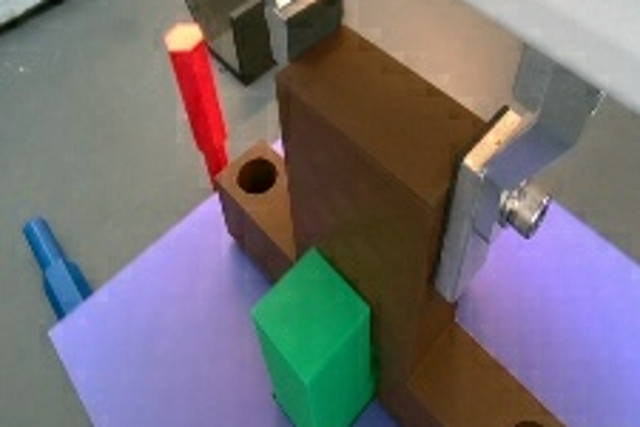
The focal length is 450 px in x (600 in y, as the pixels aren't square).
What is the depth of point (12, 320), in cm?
28.5
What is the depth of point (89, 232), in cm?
31.7
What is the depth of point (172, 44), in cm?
24.3
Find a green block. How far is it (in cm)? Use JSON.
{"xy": [314, 331], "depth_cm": 15.0}
